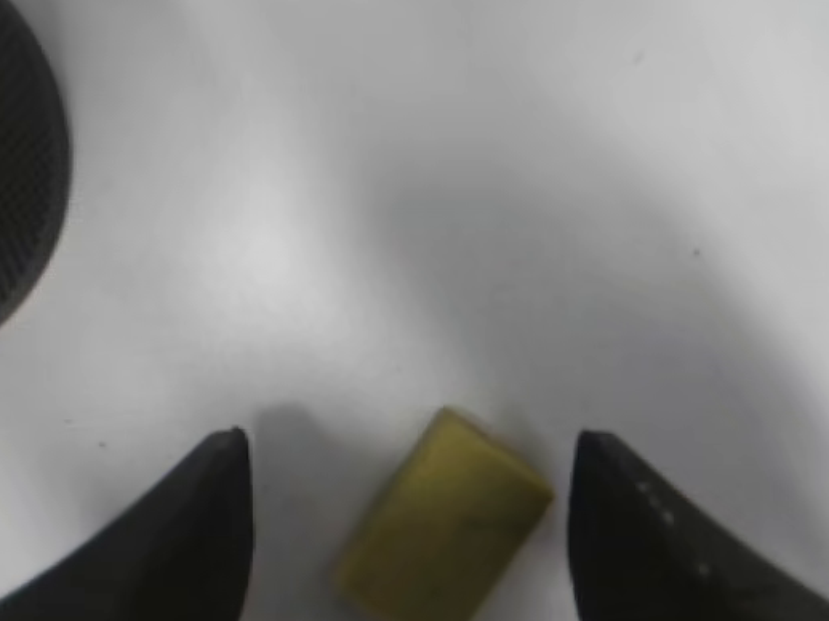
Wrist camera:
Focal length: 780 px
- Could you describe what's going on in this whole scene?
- A small yellow-tan block lies on a pale, mostly bare surface with a few dark specks and soft shadows. Two dark, blurry gripper fingers reach in from the bottom corners, on either side of the block. Part of a dark, rounded object with a textured surface shows at the upper left edge.
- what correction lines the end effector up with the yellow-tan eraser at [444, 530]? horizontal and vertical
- Right 6 millimeters, down 10 millimeters
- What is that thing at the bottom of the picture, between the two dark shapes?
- A yellow-tan rectangular block
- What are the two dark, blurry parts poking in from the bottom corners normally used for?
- They are used to grasp and hold objects.
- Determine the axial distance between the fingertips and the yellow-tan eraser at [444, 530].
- 7 millimeters
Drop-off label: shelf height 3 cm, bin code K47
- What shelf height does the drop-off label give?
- 3 cm
